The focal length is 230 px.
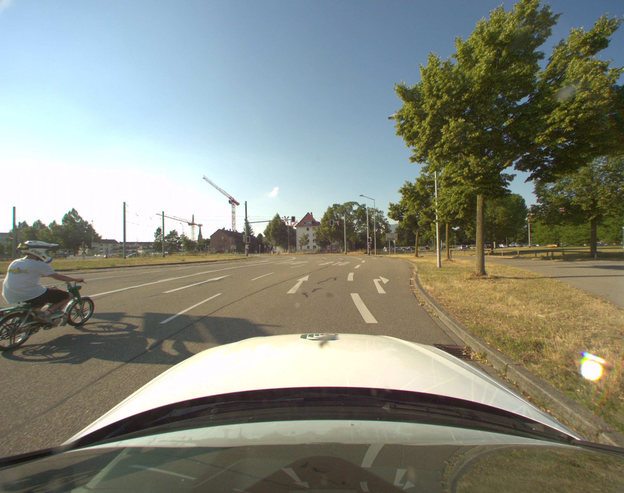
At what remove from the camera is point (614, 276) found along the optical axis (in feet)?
28.4

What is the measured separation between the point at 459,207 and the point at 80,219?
313 ft

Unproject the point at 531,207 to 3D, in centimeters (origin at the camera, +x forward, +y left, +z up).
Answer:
(1778, -1636, 282)

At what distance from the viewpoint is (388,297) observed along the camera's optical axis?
7.02 m

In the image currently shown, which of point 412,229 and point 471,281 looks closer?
point 471,281

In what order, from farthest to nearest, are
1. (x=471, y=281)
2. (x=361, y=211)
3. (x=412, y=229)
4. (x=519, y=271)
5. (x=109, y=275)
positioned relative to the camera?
(x=361, y=211) > (x=412, y=229) > (x=109, y=275) > (x=519, y=271) > (x=471, y=281)

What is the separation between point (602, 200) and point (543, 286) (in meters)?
12.4

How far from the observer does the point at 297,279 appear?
11.0 metres

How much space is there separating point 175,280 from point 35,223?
10423cm

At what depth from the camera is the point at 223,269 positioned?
55.5ft

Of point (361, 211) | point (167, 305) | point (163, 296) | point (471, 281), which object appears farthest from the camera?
point (361, 211)

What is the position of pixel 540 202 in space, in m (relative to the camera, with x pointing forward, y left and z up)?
(16.68, -15.99, 3.00)

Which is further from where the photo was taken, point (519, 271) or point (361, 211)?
point (361, 211)

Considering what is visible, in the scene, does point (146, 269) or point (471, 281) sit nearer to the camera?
point (471, 281)

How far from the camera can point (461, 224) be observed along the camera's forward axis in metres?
16.9

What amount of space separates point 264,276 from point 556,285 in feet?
37.5

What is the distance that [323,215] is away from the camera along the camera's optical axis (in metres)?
56.8

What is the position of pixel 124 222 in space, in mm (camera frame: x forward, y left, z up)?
(34943, 28719, 3332)

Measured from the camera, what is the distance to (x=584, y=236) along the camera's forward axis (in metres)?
44.1

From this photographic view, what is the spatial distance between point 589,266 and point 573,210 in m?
6.72

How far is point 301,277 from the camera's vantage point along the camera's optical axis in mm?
11732

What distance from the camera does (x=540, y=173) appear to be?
943 centimetres

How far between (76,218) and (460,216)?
311 feet
